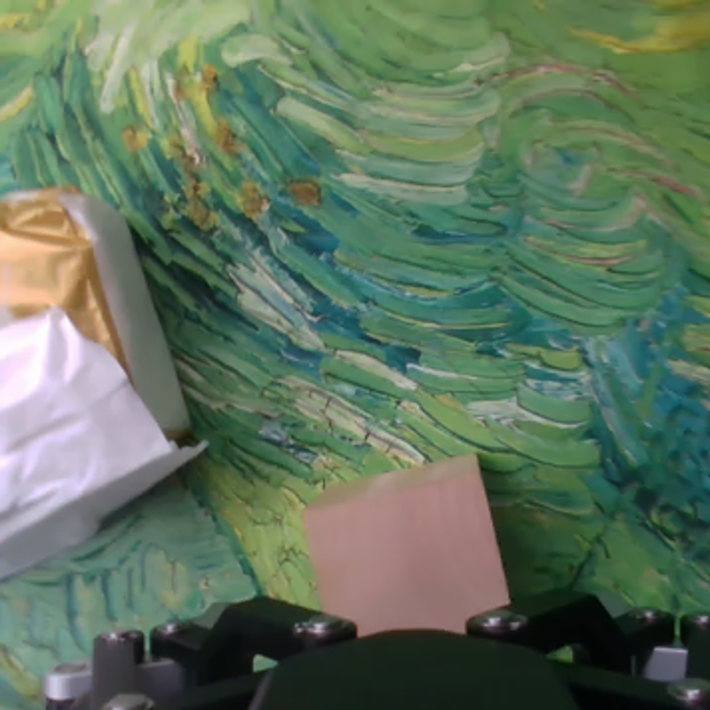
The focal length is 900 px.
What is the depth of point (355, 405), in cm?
35.1
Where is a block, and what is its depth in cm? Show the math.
Position in the image: (405, 555)
Edges: (316, 577), (493, 537)
Size in pixels = √((493 - 316)² + (577 - 537)²) = 181 px
Actual size ≈ 5.8 cm
Distance from the camera = focal length · actual size / size in pixels = 900 · 5.8 / 181 = 28.8 cm
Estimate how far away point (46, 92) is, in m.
0.359
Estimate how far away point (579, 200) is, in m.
0.350
